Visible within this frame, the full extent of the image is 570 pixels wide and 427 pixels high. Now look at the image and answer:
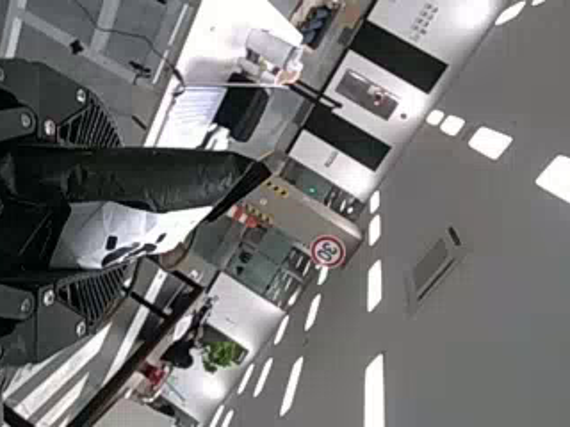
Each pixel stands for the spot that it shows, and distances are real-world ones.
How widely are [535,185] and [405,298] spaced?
1776 millimetres

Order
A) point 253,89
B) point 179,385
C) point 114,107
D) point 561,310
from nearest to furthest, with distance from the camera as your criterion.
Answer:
point 253,89 < point 114,107 < point 561,310 < point 179,385

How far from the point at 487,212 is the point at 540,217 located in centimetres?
82.8

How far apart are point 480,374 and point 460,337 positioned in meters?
0.46

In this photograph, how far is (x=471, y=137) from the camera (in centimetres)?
561.1

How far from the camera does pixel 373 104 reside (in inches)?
354.58

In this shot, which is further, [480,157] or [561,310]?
[480,157]

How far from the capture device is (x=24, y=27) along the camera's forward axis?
1.29m

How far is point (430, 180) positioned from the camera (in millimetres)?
6209

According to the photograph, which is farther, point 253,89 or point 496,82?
point 496,82

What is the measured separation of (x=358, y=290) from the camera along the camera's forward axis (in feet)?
20.36

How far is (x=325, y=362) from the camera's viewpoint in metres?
5.66

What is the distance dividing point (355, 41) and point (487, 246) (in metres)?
7.01

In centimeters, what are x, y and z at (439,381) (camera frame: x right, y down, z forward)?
(117.1, 129.2, 304.4)

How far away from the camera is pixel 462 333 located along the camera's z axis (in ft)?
10.24

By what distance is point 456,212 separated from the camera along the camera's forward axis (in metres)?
4.55

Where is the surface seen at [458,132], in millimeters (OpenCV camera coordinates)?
(2710, -1279, 6273)

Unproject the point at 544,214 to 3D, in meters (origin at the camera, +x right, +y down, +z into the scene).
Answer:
(1.936, 0.006, 3.042)

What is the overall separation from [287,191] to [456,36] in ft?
16.81

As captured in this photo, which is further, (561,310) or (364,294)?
(364,294)

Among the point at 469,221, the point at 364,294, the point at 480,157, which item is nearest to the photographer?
the point at 469,221

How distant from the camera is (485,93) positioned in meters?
6.21

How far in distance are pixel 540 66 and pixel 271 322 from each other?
317.75 inches
